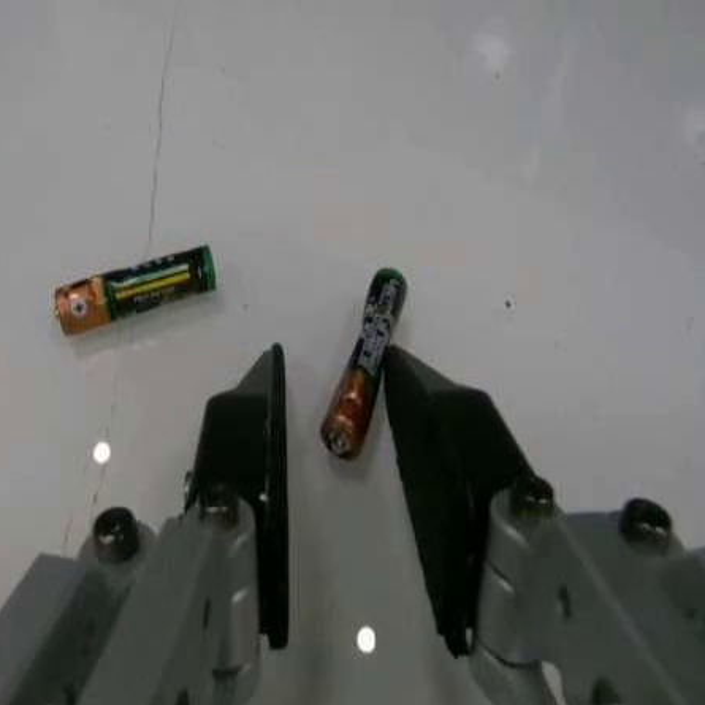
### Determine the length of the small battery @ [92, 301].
Approximately 43 mm

